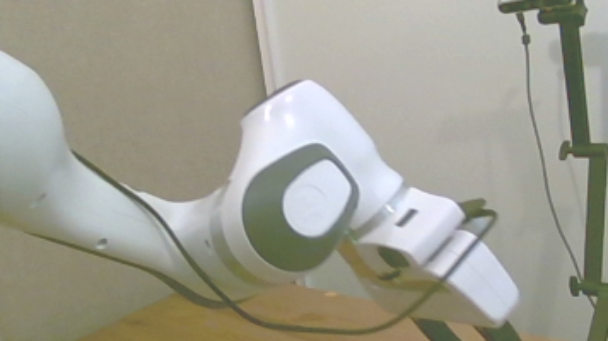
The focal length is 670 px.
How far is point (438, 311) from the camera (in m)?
0.60
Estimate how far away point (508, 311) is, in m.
0.53
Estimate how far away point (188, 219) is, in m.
0.57
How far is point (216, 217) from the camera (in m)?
0.52
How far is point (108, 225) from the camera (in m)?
0.53
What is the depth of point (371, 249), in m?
0.56
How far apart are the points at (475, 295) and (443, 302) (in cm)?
5.9
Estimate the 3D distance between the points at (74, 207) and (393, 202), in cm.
25.4
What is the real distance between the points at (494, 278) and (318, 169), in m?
0.16
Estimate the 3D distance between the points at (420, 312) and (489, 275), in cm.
12.4
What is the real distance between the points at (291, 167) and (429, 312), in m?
0.21
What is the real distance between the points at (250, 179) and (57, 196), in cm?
13.6
